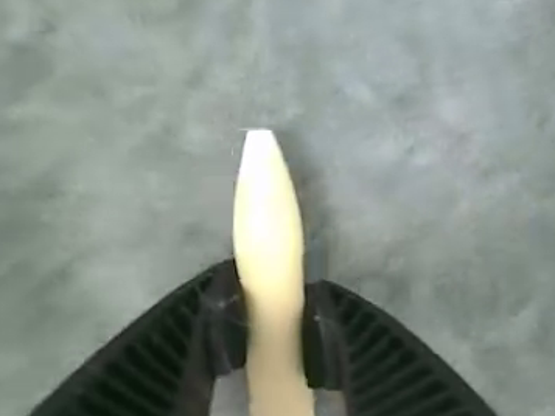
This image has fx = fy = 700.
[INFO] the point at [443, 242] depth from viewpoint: 0.129 m.
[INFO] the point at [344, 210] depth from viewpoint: 0.125 m.
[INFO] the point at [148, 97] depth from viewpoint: 0.116 m.
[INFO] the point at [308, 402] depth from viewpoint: 0.123 m.
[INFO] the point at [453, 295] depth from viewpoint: 0.133 m.
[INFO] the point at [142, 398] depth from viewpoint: 0.098 m.
